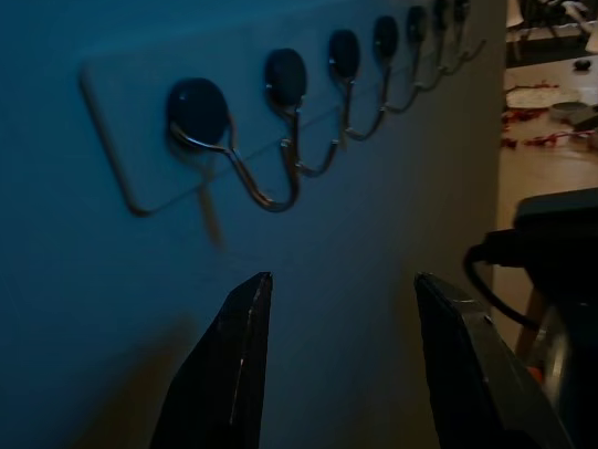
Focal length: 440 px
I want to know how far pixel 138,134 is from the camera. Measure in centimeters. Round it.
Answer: 11 cm
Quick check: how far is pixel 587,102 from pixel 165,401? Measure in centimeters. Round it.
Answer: 109 cm
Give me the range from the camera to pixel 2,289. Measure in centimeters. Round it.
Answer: 9 cm
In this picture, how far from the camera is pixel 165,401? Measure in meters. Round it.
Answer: 0.07 m
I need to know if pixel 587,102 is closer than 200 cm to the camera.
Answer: yes
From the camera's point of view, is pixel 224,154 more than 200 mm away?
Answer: no
